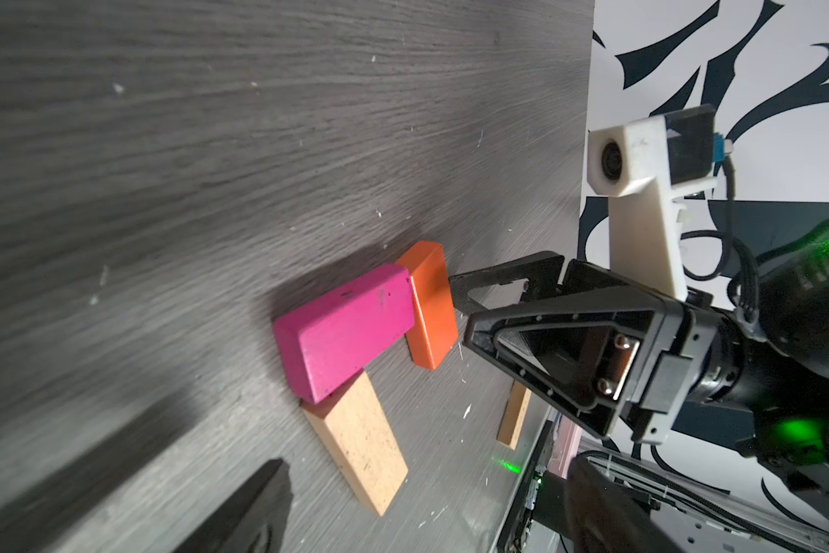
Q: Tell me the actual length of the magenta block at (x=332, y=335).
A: around 6.0 cm
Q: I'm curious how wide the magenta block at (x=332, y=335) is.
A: around 3.1 cm
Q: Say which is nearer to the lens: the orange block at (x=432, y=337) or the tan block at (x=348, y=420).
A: the tan block
